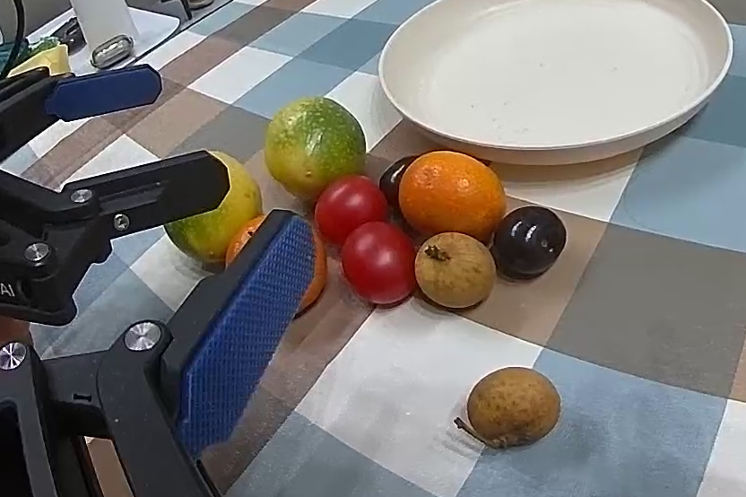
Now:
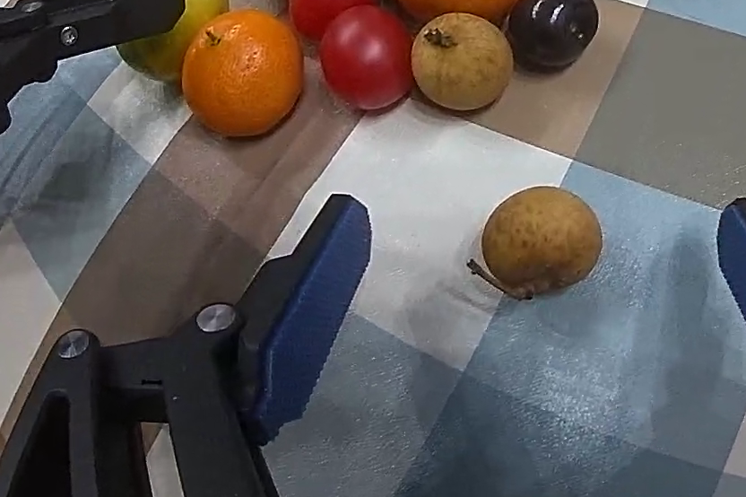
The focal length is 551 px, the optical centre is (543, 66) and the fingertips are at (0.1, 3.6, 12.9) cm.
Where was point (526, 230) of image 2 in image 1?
[499, 397]
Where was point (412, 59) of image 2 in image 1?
[415, 267]
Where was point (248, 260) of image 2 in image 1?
[277, 411]
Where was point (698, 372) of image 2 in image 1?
out of view
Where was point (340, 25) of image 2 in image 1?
[358, 236]
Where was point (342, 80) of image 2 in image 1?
[358, 279]
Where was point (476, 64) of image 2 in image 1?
[465, 274]
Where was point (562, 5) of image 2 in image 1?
[536, 226]
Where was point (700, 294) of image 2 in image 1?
[646, 447]
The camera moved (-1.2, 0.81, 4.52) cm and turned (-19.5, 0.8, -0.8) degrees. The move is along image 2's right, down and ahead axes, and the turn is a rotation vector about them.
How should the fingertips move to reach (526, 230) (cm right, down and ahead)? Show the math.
In image 1: (499, 397)
Lens distortion: too large to triangulate
Estimated depth: about 11.9 cm
Right of the camera: about -0.4 cm
Down from the camera: about 3.7 cm
From the fingertips = (right, down, depth) - fingertips = (-0.4, 3.7, 11.9) - (0.1, 3.6, 12.9) = (-0.5, 0.1, -1.0) cm
Would the fingertips close on that exact spot? yes
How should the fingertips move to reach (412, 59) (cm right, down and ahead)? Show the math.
In image 1: (415, 267)
Lens distortion: too large to triangulate
Estimated depth: about 16.0 cm
Right of the camera = (x - centre x) * depth / focal length = (412 - 543) * 16.0 / 551 = -3.8 cm
Down from the camera = (y - centre y) * depth / focal length = (59 - 66) * 16.0 / 551 = -0.2 cm
From the fingertips = (right, down, depth) - fingertips = (-3.8, -0.2, 16.0) - (0.1, 3.6, 12.9) = (-3.9, -3.8, 3.1) cm
Would the fingertips close on that exact spot? no
